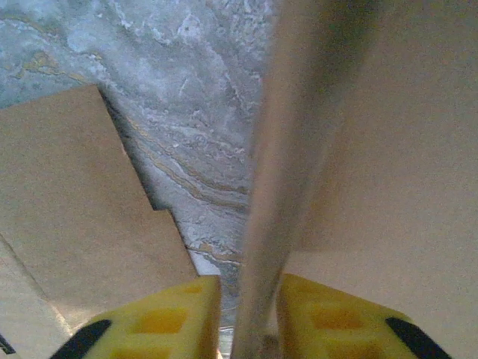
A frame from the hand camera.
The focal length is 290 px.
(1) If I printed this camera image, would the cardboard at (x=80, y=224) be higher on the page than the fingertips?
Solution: Yes.
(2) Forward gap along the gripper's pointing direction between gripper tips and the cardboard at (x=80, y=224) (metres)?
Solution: About 0.023 metres.
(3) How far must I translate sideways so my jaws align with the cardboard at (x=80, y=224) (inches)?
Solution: Estimate: 2.5 inches to the left.
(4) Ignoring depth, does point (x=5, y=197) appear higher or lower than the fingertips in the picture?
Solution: In the picture, point (x=5, y=197) appears higher than the fingertips.
